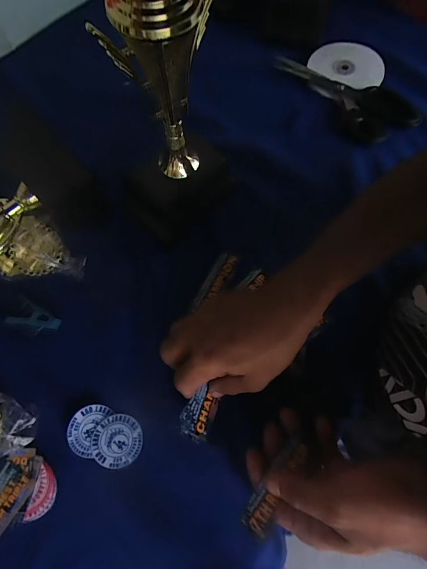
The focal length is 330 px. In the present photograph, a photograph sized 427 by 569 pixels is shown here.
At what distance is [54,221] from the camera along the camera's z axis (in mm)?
375

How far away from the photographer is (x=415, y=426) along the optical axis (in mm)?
279

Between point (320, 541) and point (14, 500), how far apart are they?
10.08 inches

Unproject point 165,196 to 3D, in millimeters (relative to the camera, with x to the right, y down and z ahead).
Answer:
(-52, -94, 360)

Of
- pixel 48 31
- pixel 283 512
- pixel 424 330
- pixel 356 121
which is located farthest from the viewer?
pixel 48 31

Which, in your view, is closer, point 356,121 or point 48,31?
point 356,121

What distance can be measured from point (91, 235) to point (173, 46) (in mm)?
220

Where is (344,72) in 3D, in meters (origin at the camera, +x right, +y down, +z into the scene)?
(0.183, -0.297, 0.469)

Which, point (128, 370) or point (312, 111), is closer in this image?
point (128, 370)

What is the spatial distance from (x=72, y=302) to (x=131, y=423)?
14.3cm

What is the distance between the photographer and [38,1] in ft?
1.436

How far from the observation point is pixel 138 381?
347 millimetres

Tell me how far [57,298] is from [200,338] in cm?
18.5

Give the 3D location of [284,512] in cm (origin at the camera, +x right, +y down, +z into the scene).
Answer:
(5.5, 17.6, 25.9)

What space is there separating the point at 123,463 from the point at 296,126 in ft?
1.473

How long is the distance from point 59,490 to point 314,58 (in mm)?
607

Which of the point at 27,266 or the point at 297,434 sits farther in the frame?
the point at 27,266

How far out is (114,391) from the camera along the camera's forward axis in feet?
1.101

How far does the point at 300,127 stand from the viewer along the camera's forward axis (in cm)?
45.2

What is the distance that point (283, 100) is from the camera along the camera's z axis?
1.522 feet

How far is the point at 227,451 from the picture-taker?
0.986 feet

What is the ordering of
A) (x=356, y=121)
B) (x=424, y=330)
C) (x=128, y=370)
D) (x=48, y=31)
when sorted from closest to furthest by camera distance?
(x=424, y=330) < (x=128, y=370) < (x=356, y=121) < (x=48, y=31)

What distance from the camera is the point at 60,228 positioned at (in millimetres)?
378
